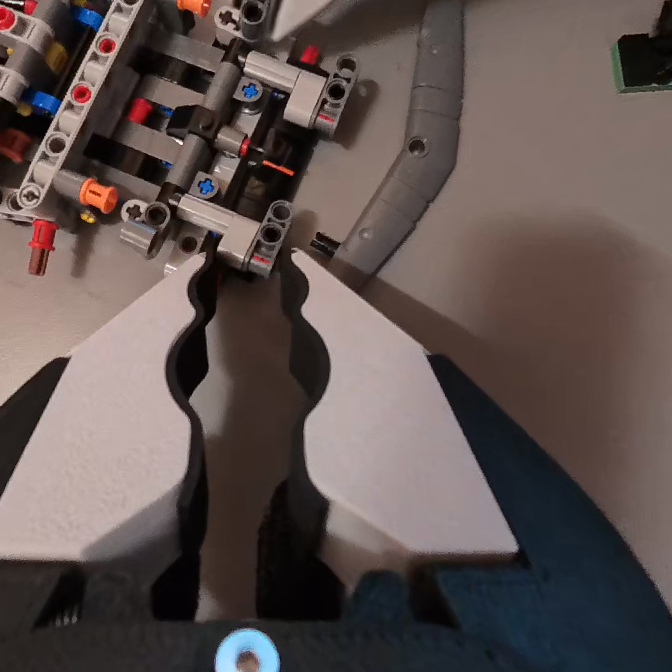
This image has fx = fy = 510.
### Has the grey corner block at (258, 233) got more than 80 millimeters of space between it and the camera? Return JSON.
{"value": true}

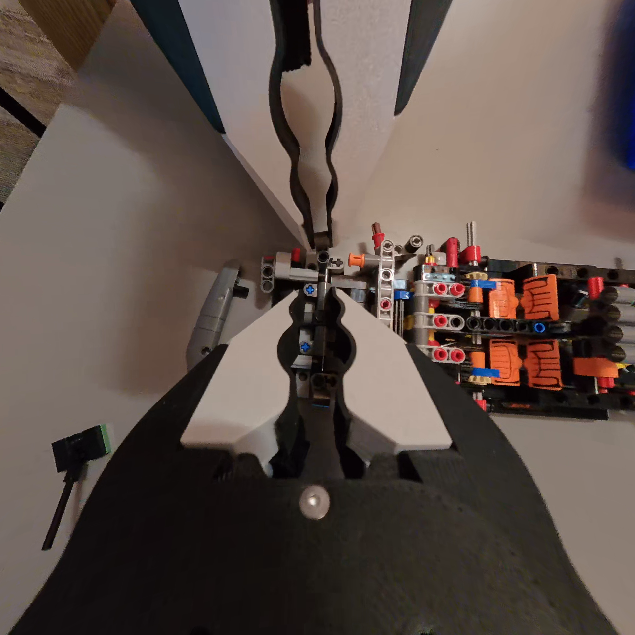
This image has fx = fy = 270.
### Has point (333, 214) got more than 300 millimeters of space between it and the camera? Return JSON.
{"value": false}

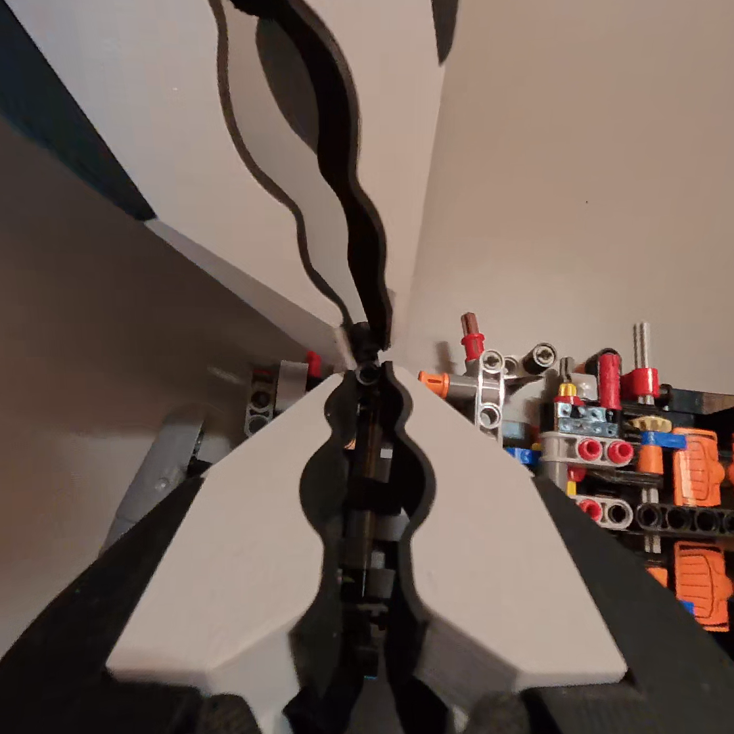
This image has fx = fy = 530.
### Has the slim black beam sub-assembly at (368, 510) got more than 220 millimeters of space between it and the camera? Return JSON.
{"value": false}

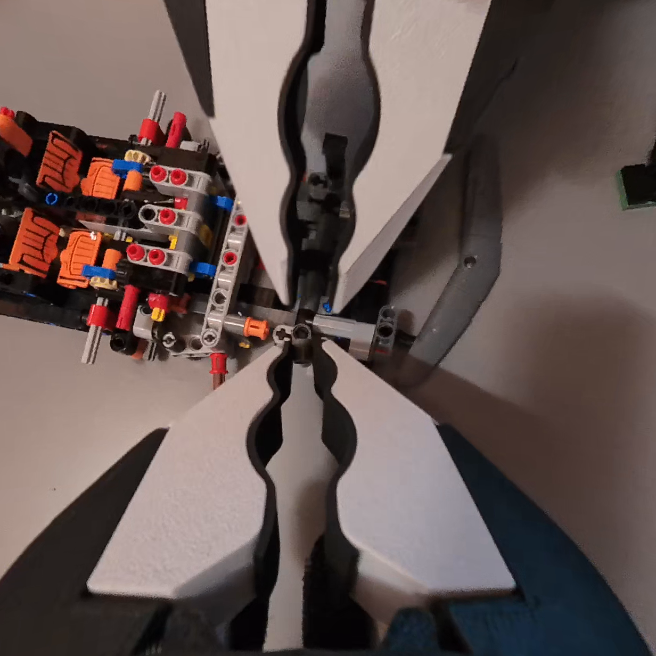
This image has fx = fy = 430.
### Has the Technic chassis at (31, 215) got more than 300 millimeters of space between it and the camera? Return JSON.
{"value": false}

